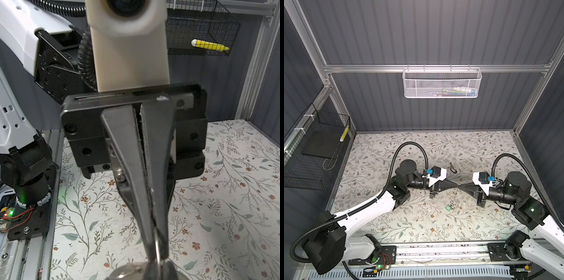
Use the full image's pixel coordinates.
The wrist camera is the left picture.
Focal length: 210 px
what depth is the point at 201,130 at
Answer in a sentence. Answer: The point at 201,130 sits about 15.7 cm away.
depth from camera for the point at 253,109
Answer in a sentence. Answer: It's 85.7 cm away.
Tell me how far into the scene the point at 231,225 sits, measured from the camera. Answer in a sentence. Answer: I'd say 43.9 cm.
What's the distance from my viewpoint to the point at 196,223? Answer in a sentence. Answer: The point at 196,223 sits about 44.6 cm away.
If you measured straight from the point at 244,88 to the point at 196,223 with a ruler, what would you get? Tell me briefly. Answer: About 61.5 cm, straight-line.
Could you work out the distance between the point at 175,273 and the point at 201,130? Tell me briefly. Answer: Estimated: 10.1 cm.
